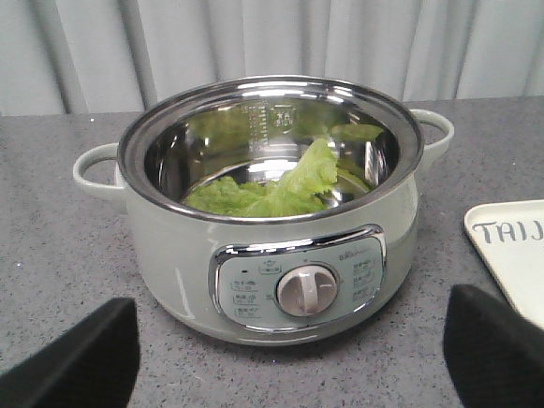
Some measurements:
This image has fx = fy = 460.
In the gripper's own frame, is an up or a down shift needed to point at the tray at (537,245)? down
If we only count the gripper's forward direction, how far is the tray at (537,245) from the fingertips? approx. 29.3 centimetres
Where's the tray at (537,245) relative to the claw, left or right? right
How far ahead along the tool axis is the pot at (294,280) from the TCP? approx. 14.9 centimetres
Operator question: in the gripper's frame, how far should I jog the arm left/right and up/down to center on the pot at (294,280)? 0.6 centimetres right and 7.8 centimetres down
